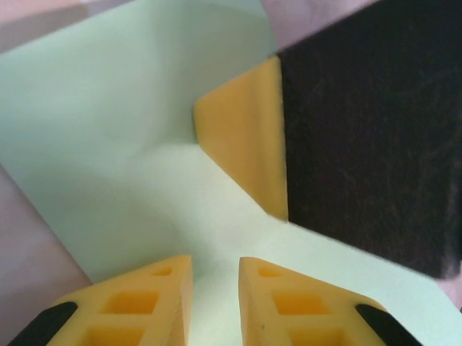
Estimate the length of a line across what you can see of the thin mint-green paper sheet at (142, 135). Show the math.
Actual size ≈ 7.8 cm
Opposite edges: (94, 17), (198, 271)
Apparent size = sqrt((198 - 94)^2 + (271 - 17)^2) = 274 px
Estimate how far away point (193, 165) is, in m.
0.097
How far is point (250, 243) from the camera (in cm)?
11.4
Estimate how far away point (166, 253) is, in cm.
9.2
